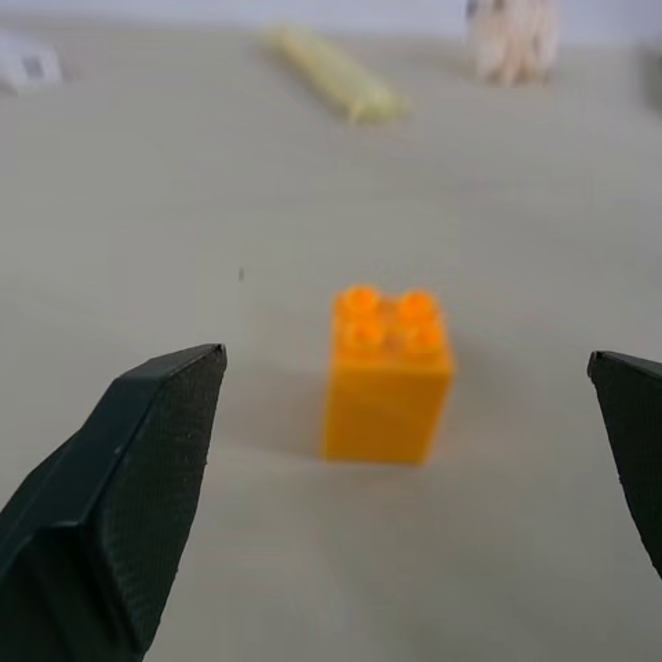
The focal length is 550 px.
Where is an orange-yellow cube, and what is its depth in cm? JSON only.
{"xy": [390, 375], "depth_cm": 13.8}
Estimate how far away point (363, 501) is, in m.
0.146
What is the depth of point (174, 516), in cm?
7.6
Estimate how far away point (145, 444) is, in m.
0.067
